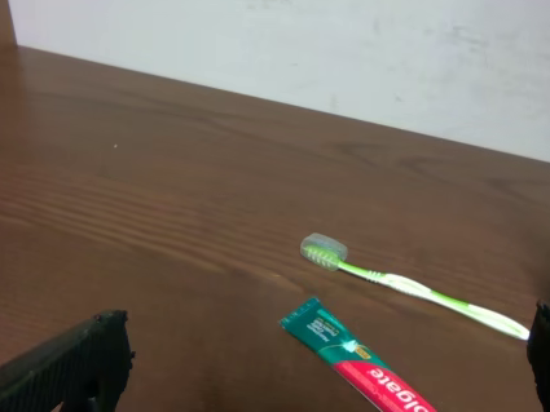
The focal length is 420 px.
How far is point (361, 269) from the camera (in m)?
0.352
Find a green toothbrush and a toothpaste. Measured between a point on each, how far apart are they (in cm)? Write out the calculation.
Green toothbrush: at (322, 249), depth ≈ 35.5 cm
Toothpaste: at (311, 323), depth ≈ 29.1 cm
Offset across the image ≈ 4.1 cm
Depth offset = 35.5 − 29.1 = 6.4 cm
Total distance = √(offset across the image² + depth offset²) = √(4.1² + 6.4²) = 7.6 cm
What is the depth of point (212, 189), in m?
0.420
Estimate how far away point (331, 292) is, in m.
0.330
